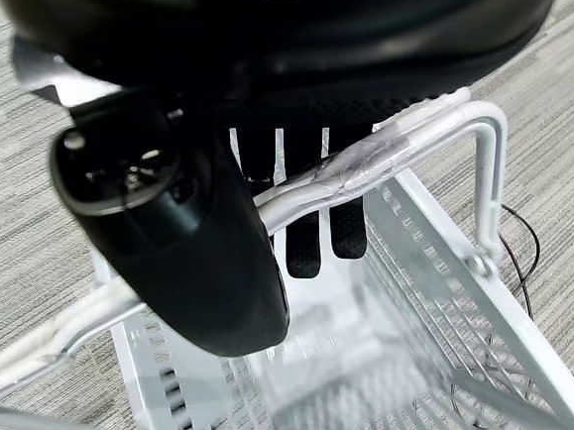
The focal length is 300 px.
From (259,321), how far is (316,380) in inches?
16.37

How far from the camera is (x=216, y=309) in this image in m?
0.078

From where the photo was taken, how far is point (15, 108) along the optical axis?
0.818 meters

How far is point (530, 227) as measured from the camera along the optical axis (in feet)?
2.274

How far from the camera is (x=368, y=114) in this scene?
0.071 metres

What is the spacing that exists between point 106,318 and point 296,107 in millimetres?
121

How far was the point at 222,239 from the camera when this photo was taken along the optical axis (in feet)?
0.219

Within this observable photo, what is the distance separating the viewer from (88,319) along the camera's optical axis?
0.125 meters

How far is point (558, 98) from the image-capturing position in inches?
33.09

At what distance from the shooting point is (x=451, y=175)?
738 mm

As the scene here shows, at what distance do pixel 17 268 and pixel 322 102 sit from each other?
2.788 feet

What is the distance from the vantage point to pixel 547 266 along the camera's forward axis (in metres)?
0.658

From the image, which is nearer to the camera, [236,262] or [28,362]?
[236,262]

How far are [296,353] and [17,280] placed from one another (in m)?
0.630

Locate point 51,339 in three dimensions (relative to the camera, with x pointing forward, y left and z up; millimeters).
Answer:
(130, 104, -55)

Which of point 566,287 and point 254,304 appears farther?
point 566,287

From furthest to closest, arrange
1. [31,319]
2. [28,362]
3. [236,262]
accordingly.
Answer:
[31,319] → [28,362] → [236,262]

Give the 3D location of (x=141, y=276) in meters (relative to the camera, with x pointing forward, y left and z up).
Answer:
(0.066, 0.032, -0.014)

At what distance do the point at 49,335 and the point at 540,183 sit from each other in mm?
950

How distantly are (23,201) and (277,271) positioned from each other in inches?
34.86

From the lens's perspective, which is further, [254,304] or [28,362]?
[28,362]

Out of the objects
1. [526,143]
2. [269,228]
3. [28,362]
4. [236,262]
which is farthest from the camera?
[526,143]

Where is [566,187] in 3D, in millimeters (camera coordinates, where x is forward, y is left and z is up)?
(734, -675, 66)
